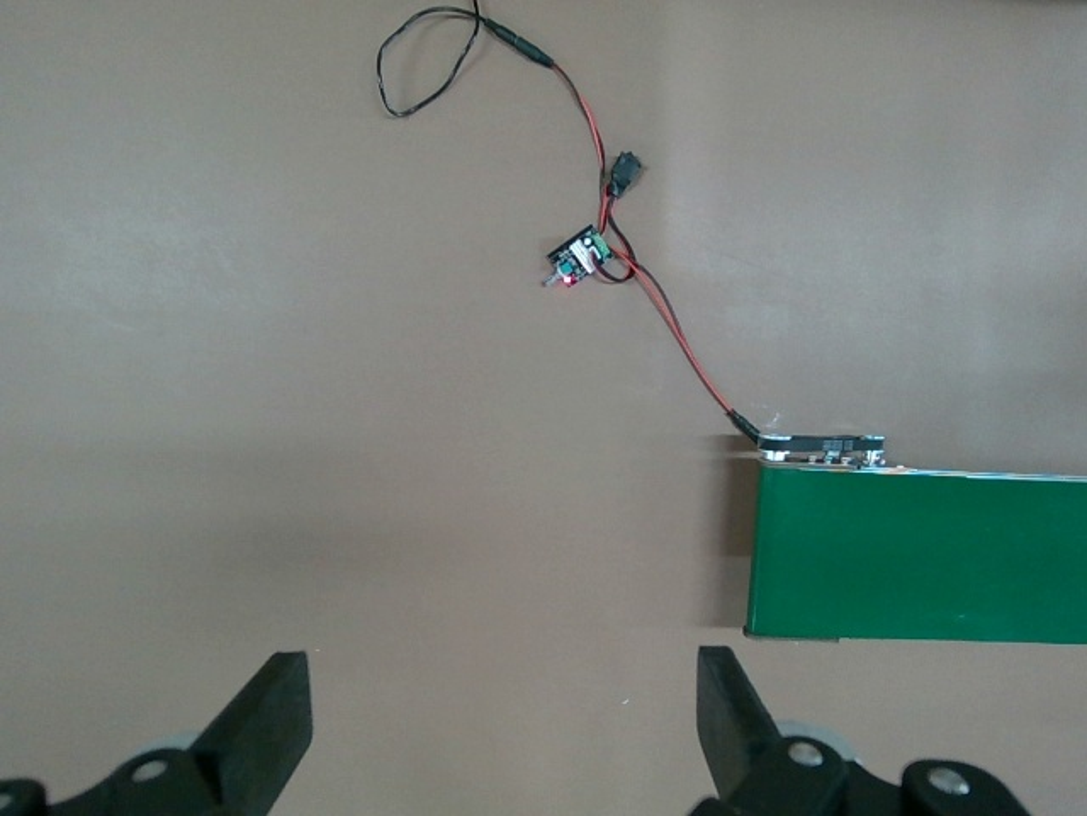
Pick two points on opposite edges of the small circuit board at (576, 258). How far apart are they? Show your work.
Actual span ≈ 6.5 cm
Endpoints: (544, 281), (604, 240)
Span in pixels = √((604 − 544)² + (281 − 240)²) = 73 px
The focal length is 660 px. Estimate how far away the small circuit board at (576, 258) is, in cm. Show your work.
Distance = focal length × actual span / span in pixels = 660 × 6.5 / 73 = 58.8 cm
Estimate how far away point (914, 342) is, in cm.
61.9
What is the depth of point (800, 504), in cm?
56.3
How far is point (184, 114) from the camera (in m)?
0.58
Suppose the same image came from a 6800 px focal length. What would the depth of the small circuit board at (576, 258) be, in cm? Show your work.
Distance = focal length × actual span / span in pixels = 6800 × 6.5 / 73 = 605.5 cm
